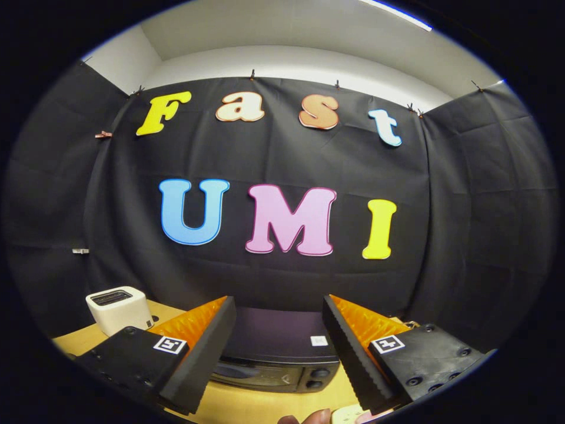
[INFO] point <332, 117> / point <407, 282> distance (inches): 41.0
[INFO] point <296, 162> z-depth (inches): 31.5
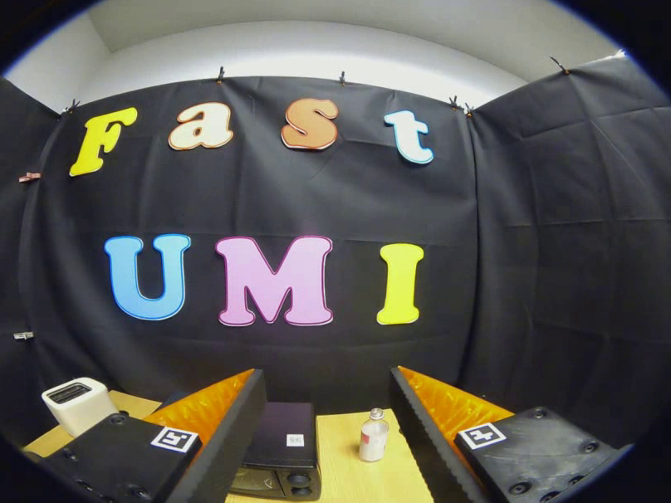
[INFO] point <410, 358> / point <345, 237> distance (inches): 21.9
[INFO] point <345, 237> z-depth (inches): 34.9
